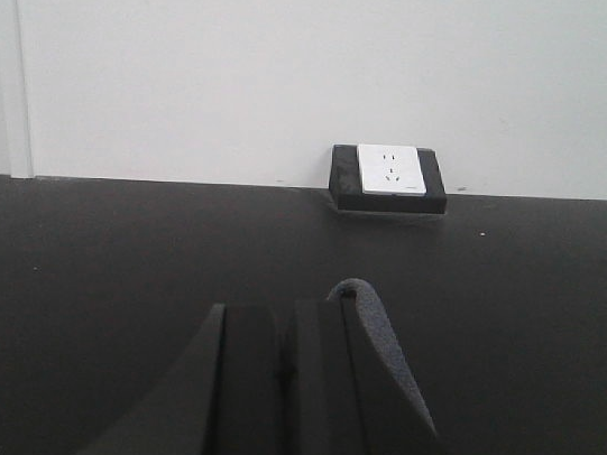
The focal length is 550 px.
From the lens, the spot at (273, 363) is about 4 inches away.
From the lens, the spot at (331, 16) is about 29 inches away.
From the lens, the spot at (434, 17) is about 29 inches away.
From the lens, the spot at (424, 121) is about 31 inches away.
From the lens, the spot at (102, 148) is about 30 inches away.
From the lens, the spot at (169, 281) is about 21 inches away.
